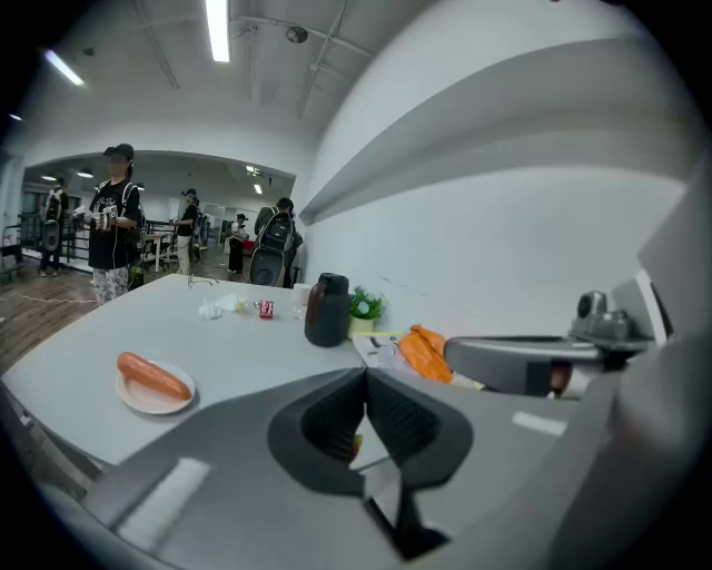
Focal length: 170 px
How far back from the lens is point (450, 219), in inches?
The estimated depth of point (450, 219) from the camera is 15.5 inches.
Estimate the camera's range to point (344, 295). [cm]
The depth of point (344, 295) is 46.8 centimetres.
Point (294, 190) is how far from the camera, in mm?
From the viewpoint of this photo, point (294, 190) is 2003 millimetres away.
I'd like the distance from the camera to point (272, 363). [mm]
Point (272, 363) sits 341 millimetres from the camera.
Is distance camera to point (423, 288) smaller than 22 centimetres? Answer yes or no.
No.
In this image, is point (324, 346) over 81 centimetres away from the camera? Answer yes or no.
No.
